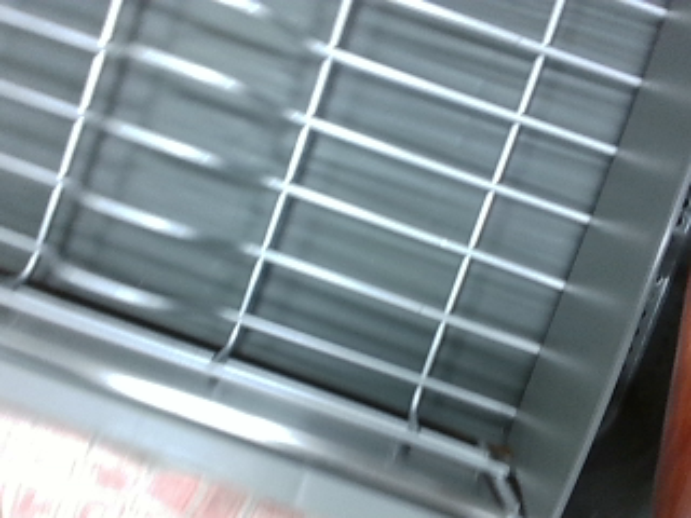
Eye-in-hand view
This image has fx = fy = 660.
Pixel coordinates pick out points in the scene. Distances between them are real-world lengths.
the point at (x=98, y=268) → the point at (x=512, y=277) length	19.0 centimeters
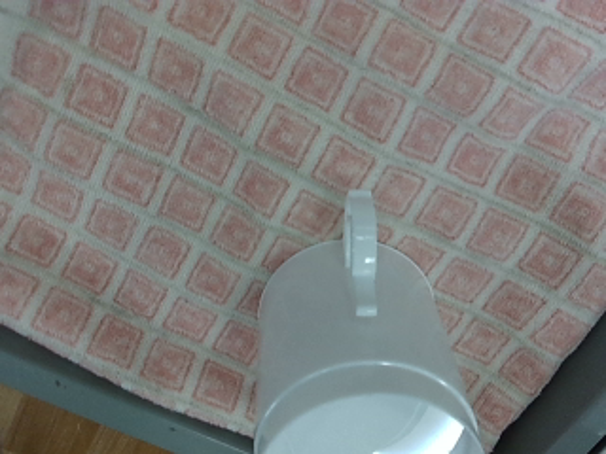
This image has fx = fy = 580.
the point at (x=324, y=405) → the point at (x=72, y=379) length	11.7 centimeters
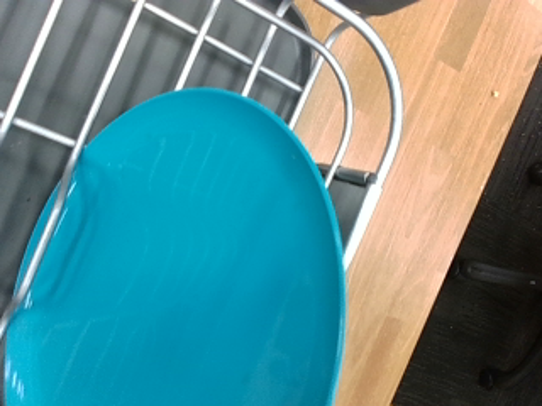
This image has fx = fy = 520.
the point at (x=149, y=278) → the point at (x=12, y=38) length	12.9 centimeters
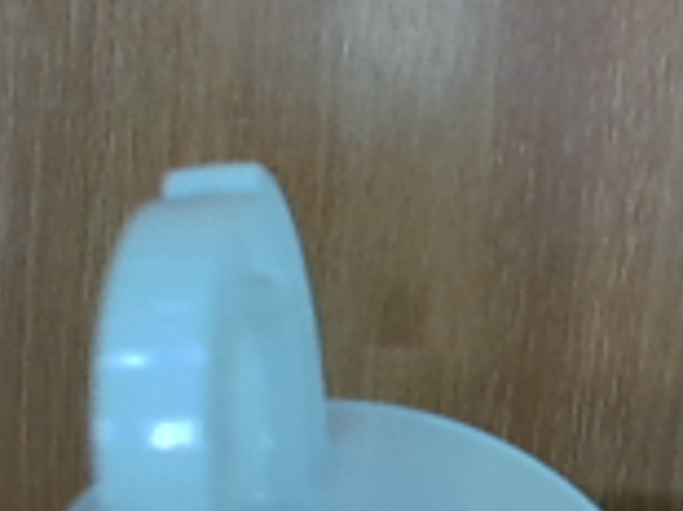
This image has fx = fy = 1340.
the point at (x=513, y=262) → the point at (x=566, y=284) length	0.9 centimeters
